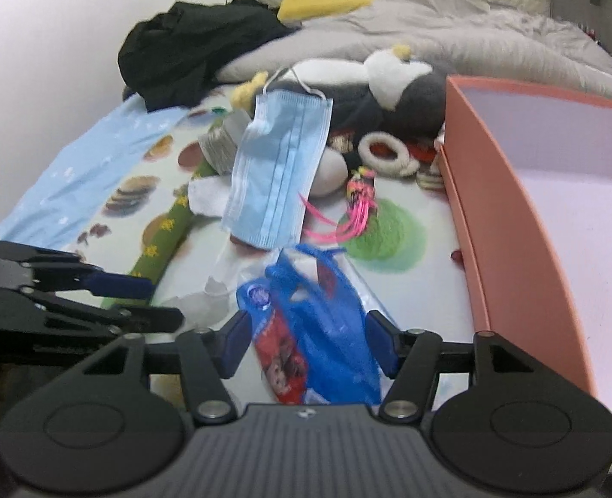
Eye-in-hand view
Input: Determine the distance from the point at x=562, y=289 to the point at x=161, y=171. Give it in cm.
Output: From the point at x=562, y=289 to the point at x=161, y=171 it is 52.8 centimetres.
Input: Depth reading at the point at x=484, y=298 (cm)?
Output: The range from the camera to the point at x=484, y=298 is 20.3 centimetres.
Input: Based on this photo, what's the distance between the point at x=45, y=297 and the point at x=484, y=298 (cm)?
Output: distance from the point at x=45, y=297 to the point at x=484, y=298 is roughly 28.5 centimetres
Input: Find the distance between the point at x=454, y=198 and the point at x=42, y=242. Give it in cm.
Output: Measured in 3D, the distance from the point at x=454, y=198 to the point at x=42, y=242 is 60.1 centimetres.
